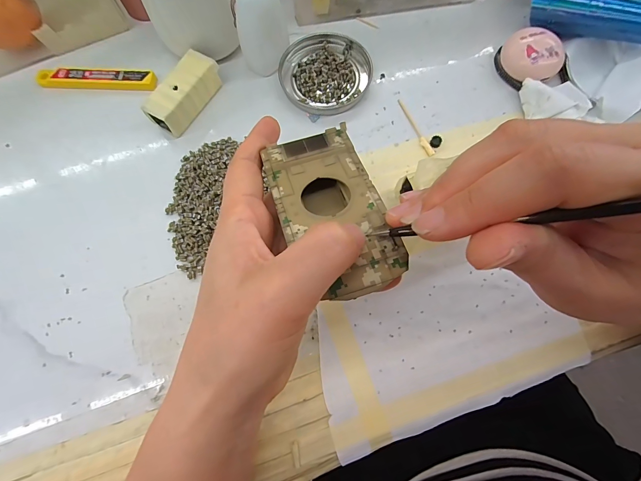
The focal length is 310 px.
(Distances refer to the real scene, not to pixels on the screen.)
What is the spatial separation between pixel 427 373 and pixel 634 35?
311 millimetres

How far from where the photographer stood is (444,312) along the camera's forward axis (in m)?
0.222

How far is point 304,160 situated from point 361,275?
0.239ft

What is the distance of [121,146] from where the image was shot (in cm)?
26.5

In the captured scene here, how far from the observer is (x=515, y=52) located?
0.859 ft

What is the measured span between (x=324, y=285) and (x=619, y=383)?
49.4 cm

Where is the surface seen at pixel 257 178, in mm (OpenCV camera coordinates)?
(-33, -33, 165)

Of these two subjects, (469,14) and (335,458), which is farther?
(469,14)

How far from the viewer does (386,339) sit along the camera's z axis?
21.8cm

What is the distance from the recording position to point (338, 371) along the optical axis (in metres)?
0.212

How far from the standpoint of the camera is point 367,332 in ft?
0.720

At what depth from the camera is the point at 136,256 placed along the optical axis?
240 millimetres

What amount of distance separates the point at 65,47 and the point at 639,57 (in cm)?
50.4

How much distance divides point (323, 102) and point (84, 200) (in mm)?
214

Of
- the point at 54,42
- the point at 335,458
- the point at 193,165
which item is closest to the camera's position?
the point at 335,458

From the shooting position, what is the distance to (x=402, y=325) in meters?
0.221

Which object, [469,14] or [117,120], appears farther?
[469,14]

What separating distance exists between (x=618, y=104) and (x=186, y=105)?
0.353m

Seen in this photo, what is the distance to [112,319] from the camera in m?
0.225

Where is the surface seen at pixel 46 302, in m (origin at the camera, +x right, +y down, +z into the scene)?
(-0.201, 0.045, 0.230)

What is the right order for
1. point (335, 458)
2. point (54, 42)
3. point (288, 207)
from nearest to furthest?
point (288, 207), point (335, 458), point (54, 42)

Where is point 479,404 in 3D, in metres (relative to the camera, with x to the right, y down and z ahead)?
(0.107, 0.110, 0.210)

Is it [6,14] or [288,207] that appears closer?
[288,207]
